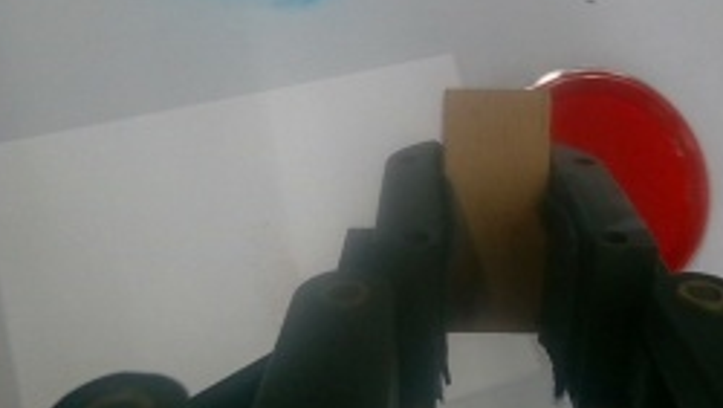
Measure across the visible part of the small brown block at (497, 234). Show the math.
Actual size ≈ 3.5 cm
Endpoints: (497, 91), (497, 331)
Size in pixels = 331 - 91 = 240 px
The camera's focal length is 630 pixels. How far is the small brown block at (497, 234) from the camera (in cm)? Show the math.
Distance from the camera = focal length × actual size / size in pixels = 630 × 3.5 / 240 = 9.2 cm
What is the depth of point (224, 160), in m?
0.194
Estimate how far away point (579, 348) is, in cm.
7.8
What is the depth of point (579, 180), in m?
0.089
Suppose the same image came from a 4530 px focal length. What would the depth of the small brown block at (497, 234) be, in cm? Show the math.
Distance from the camera = focal length × actual size / size in pixels = 4530 × 3.5 / 240 = 66.1 cm
